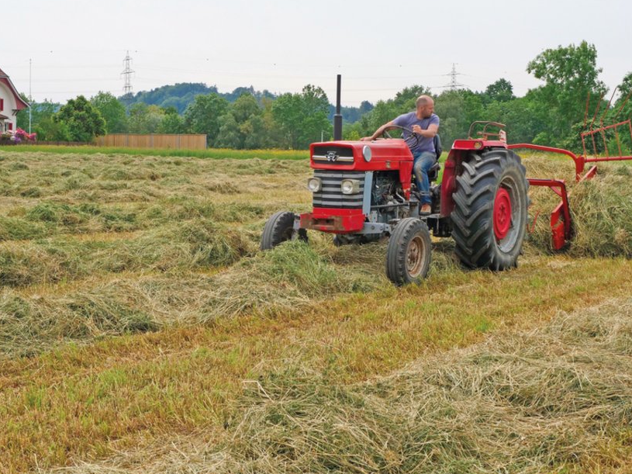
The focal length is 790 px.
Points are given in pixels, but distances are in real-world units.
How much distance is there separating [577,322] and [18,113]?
74.9 m

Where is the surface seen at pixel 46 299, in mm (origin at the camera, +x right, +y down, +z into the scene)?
(-2138, 490, 6316)

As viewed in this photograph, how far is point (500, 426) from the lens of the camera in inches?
159

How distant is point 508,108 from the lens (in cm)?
7929

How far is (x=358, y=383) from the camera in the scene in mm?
4605

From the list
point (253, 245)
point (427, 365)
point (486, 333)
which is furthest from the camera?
point (253, 245)

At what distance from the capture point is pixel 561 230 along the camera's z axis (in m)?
10.1

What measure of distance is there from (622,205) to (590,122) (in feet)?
3.77

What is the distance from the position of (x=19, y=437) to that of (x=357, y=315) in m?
3.17

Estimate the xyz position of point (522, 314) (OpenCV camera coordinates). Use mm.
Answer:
(1716, 644, 6640)

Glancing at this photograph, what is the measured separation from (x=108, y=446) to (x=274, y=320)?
2657 mm

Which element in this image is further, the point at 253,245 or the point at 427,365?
the point at 253,245

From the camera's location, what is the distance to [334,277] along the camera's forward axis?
24.5ft

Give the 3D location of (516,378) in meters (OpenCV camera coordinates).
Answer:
(1.16, 0.82, 4.62)

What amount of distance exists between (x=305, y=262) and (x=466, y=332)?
2.05 metres

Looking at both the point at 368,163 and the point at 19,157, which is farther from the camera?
the point at 19,157

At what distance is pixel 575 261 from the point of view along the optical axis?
948 centimetres

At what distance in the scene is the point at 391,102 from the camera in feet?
224

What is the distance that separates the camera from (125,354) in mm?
5524

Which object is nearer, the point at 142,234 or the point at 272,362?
the point at 272,362

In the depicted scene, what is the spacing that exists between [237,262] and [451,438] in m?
4.44

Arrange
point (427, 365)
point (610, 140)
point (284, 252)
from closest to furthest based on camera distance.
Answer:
point (427, 365) < point (284, 252) < point (610, 140)

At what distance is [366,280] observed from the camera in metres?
7.60
